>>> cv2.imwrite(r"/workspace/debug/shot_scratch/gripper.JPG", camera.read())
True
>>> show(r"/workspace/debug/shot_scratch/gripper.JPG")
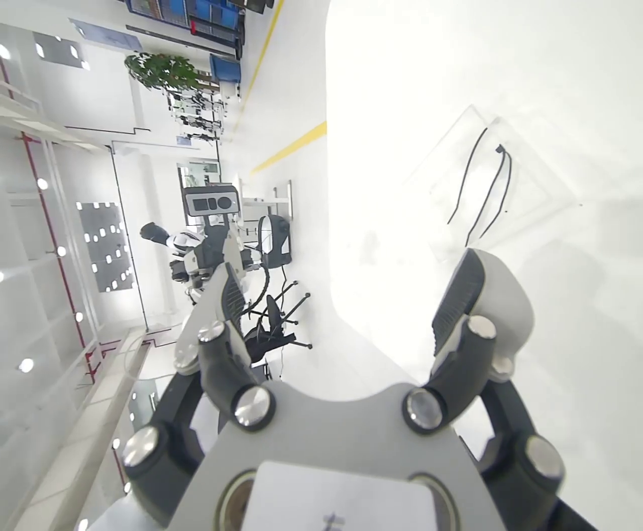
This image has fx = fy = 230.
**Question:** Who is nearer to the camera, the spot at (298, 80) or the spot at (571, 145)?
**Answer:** The spot at (571, 145)

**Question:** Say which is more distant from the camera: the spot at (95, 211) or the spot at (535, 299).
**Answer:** The spot at (95, 211)

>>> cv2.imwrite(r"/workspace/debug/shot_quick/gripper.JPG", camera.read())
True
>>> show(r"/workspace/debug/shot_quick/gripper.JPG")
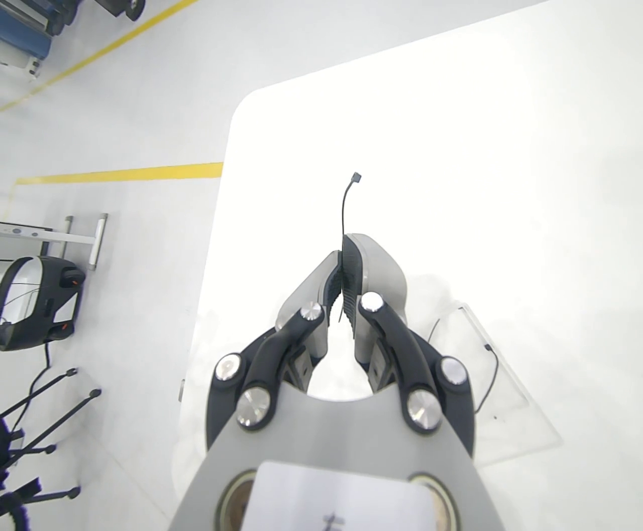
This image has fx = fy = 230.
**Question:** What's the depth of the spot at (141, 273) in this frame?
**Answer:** 1.611 m

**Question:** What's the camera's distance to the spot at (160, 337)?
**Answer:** 1.432 m

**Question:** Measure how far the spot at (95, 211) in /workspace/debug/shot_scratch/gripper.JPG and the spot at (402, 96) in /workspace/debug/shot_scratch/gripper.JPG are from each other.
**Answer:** 7.707 m

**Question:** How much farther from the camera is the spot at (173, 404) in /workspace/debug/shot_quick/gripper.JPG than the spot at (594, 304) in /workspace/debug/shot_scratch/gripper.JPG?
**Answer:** 1.154 m

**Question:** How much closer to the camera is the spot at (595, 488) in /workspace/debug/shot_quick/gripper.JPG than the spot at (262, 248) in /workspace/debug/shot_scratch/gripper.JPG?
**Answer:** 2.910 m

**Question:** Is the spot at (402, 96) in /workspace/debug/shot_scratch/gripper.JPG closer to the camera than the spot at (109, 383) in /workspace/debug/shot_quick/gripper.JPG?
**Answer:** Yes

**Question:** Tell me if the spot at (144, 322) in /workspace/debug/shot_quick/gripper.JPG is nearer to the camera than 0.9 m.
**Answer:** No

